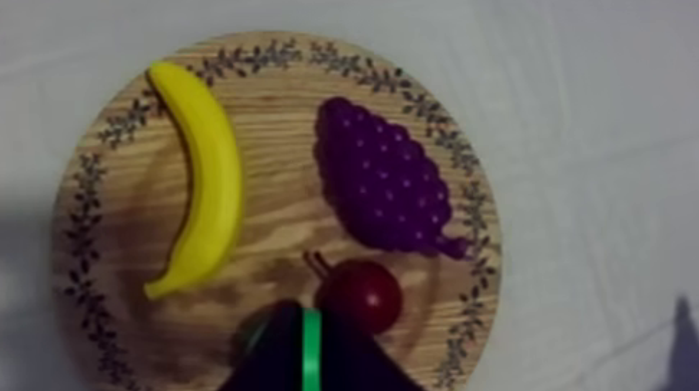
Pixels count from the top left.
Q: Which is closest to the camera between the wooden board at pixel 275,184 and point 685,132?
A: The wooden board at pixel 275,184, I think.
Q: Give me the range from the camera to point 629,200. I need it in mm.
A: Depth: 487 millimeters.
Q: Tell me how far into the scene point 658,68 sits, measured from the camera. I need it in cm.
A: Maybe 53.5 centimeters.
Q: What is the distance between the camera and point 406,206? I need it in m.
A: Approximately 0.369 meters.
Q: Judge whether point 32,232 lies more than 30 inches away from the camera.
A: nope
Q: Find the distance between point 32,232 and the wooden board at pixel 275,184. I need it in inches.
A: My estimate is 7.1 inches.
